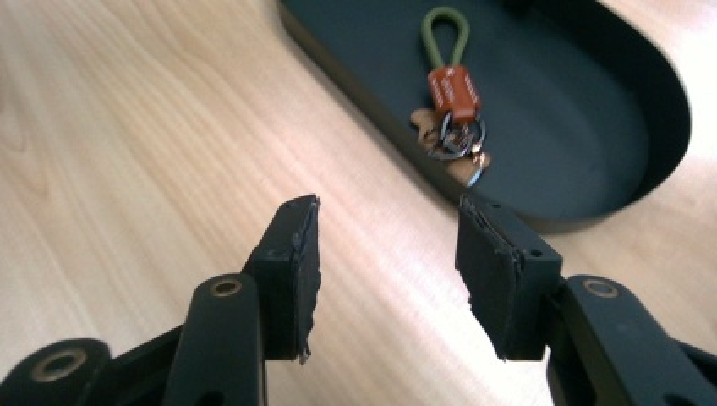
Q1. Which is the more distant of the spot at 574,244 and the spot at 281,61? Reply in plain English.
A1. That would be the spot at 281,61.

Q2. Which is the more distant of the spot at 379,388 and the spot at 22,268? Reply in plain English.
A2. That would be the spot at 22,268.

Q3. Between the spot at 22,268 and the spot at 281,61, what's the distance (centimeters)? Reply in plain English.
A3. roughly 19.6 centimetres

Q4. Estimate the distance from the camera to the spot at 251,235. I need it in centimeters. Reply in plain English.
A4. 20.7 centimetres.

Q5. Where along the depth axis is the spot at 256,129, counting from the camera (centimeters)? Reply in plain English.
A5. That's 23.3 centimetres.

